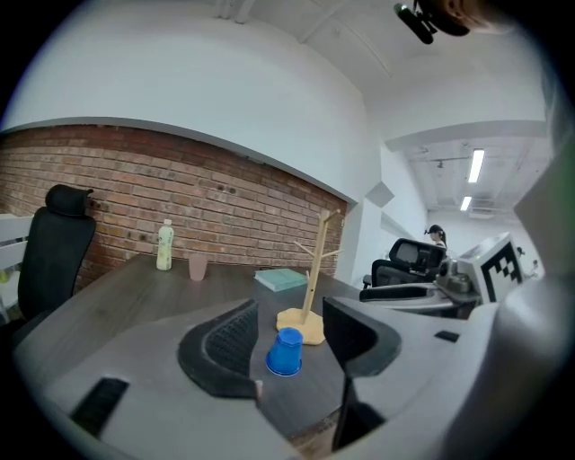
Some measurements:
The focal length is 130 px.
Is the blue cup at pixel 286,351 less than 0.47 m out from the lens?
Yes.
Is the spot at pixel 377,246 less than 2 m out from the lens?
Yes.
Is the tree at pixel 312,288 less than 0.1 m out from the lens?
No.
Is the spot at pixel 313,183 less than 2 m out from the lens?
Yes.
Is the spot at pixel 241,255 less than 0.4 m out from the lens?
No.
